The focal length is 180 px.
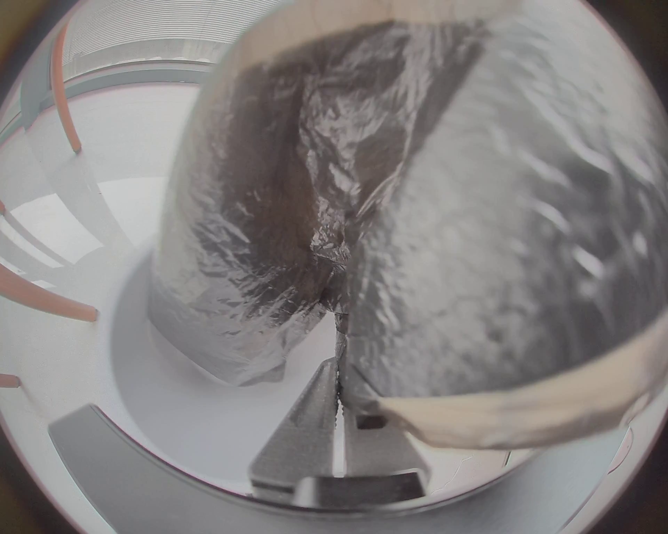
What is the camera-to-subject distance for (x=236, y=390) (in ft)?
0.806

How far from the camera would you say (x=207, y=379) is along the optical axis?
0.237 metres

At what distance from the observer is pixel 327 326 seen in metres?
0.393

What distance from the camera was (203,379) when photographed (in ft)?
0.763

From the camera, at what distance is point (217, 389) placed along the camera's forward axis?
0.239 m
